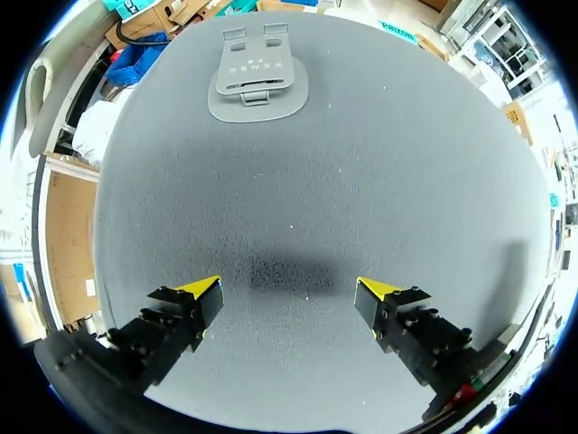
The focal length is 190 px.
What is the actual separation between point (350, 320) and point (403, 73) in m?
0.236

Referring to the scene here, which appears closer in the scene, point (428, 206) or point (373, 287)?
point (373, 287)

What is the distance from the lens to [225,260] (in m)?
0.117

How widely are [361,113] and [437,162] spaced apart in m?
0.081

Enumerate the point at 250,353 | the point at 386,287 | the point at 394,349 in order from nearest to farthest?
the point at 394,349
the point at 386,287
the point at 250,353

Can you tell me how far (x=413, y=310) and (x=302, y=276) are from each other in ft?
0.238

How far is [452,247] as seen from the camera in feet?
0.402

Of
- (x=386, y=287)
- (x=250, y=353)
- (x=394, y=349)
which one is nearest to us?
(x=394, y=349)

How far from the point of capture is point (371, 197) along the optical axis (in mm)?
123

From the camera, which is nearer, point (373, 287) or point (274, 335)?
point (373, 287)

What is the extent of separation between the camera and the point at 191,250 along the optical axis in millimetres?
117

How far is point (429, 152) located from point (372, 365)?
0.629ft

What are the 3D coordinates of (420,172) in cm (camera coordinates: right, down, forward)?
(10.5, -3.2, 12.6)

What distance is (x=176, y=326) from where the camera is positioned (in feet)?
0.172

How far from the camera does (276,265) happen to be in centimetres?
11.8

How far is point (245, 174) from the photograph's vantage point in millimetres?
121

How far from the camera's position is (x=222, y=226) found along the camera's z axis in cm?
11.9

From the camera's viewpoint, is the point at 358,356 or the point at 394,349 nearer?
the point at 394,349

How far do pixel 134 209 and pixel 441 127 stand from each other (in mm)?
288

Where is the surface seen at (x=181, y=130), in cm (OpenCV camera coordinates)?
(-8.6, -6.4, 12.2)

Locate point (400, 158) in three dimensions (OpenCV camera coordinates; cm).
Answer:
(8.5, -4.2, 12.6)

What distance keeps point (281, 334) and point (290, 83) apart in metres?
0.175

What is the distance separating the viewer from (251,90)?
11.1 centimetres
